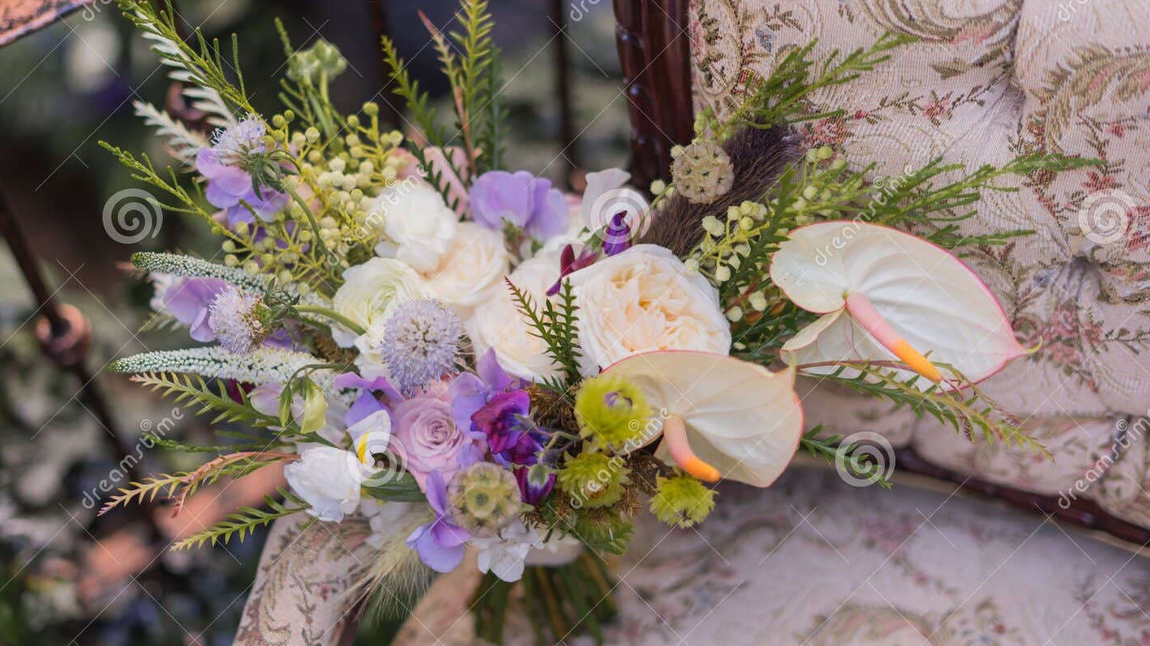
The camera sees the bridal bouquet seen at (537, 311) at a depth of 61.4 centimeters.
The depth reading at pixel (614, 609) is 77.0 centimeters.
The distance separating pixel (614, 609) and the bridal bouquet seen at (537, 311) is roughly 23.1 centimeters.
